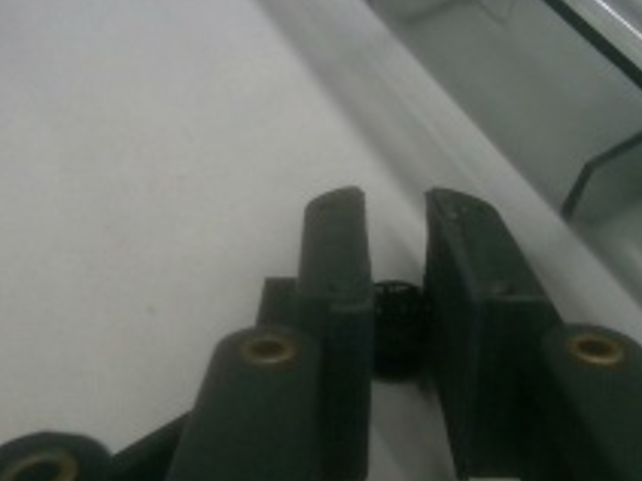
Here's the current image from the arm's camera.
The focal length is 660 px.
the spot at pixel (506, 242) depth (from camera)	8.3 cm
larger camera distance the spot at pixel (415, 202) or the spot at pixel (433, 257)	the spot at pixel (415, 202)
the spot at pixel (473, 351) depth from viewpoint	7.2 cm
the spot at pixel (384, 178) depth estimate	12.7 cm
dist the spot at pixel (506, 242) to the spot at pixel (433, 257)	1.1 cm
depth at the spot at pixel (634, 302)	11.3 cm
